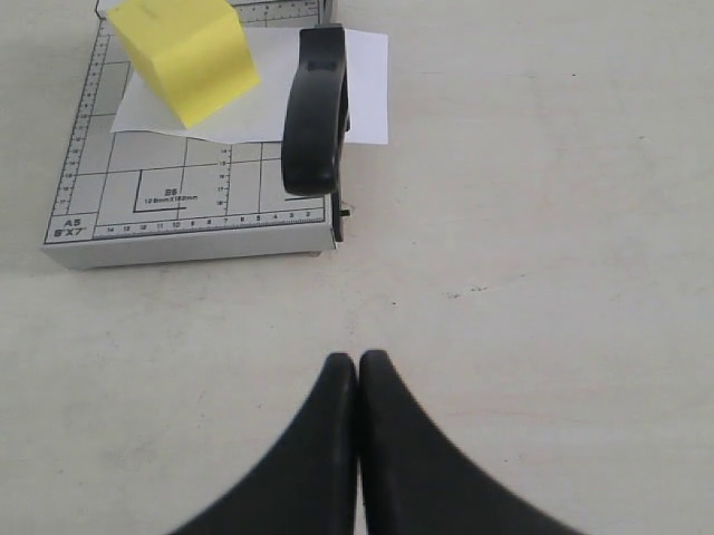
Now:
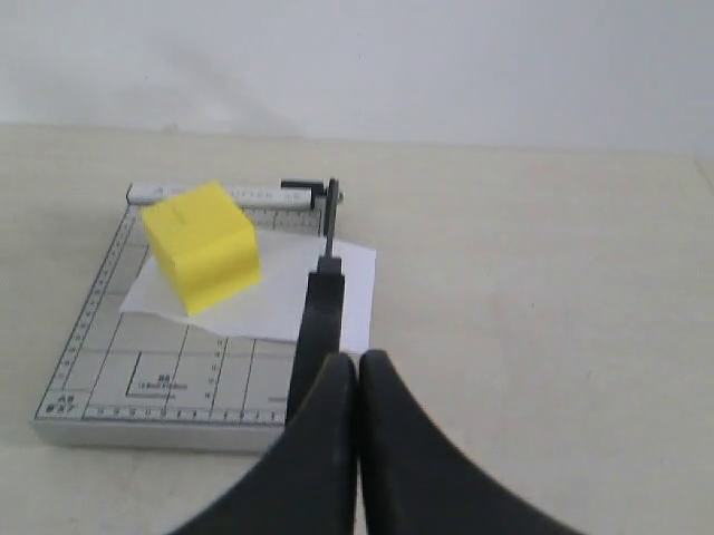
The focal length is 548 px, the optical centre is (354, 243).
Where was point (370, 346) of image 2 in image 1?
[387, 141]
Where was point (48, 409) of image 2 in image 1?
[56, 234]
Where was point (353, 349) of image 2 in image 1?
[368, 142]
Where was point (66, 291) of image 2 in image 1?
[55, 123]
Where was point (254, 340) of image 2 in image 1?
[261, 144]
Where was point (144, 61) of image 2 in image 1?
out of view
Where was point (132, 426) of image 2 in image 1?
[146, 240]
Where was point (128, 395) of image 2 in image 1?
[136, 211]
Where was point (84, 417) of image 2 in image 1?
[94, 237]
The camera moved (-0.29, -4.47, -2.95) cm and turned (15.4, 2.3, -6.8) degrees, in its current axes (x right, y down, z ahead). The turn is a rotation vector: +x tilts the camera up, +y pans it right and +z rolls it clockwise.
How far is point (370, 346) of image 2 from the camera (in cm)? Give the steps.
Match in image 1: (387, 141)
Lens distortion: small
Without the rotation = (387, 141) rotated by (-15.4, -2.3, 6.8) degrees = (368, 293)
Parallax in y = 293 - 346 = -53 px
Pixels from centre = 293 - 243 = 50 px
Depth = (focal length · move down - pixels from centre · move ahead) / parallax = (548 · (-4.47) - 50 · (-2.95)) / (-53) = (-2449.56 - (-147.5)) / (-53) = -2302.06 / (-53) = 43.4 cm
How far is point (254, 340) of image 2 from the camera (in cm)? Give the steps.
Match in image 1: (261, 144)
Lens distortion: small
Without the rotation = (261, 144) rotated by (-15.4, -2.3, 6.8) degrees = (243, 280)
Parallax in y = 280 - 340 = -60 px
Pixels from centre = 280 - 243 = 37 px
Depth = (focal length · move down - pixels from centre · move ahead) / parallax = (548 · (-4.47) - 37 · (-2.95)) / (-60) = (-2449.56 - (-109.15)) / (-60) = -2340.41 / (-60) = 39.0 cm
